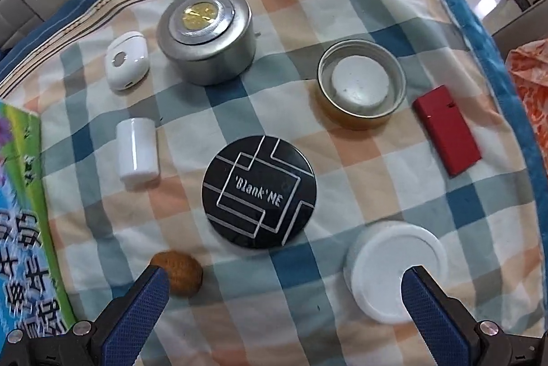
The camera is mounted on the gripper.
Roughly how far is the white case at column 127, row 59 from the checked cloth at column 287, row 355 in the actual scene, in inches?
Roughly 11.3 inches.
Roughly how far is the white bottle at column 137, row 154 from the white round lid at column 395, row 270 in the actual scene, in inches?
Roughly 7.9 inches.
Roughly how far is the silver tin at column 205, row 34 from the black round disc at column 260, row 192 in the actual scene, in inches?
Roughly 4.6 inches.
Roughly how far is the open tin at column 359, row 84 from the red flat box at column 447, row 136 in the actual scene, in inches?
Roughly 3.3 inches.
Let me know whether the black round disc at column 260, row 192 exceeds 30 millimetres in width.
Yes
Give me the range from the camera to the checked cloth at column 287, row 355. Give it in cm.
About 19.3 centimetres from the camera.
